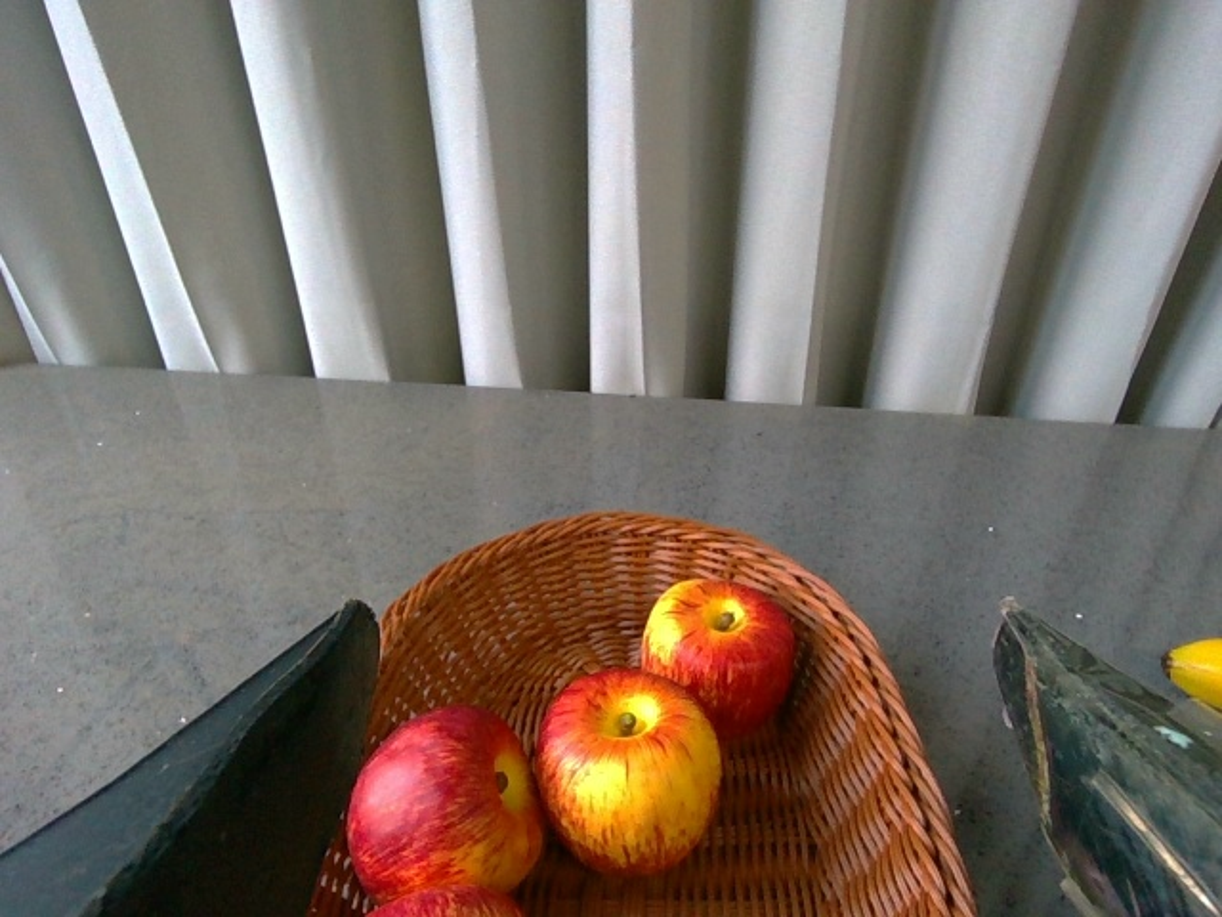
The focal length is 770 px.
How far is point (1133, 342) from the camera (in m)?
0.63
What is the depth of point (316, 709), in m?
0.08
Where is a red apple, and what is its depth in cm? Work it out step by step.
Pixel: (718, 639)
Edge pixels: (665, 595), (781, 700)
Apparent size = √((781 - 665)² + (700 - 595)²) = 156 px
Physical size ≈ 7.0 cm
Depth = focal length · physical size / apparent size = 770 · 7.0 / 156 = 34.6 cm
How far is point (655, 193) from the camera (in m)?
0.60
